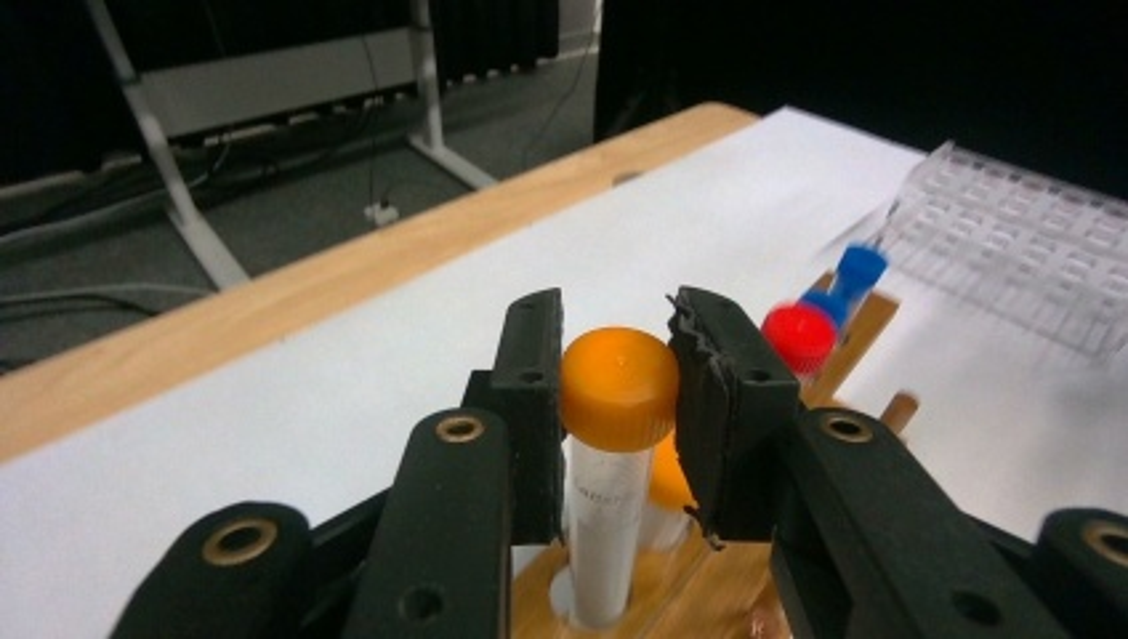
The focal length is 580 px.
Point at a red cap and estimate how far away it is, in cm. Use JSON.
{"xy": [802, 334], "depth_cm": 16.7}
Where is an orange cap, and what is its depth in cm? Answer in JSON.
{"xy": [597, 403], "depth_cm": 9.3}
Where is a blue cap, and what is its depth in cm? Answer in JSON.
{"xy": [863, 262], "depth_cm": 21.7}
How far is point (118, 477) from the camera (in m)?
0.268
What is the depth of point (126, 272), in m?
1.355
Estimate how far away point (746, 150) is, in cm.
58.2
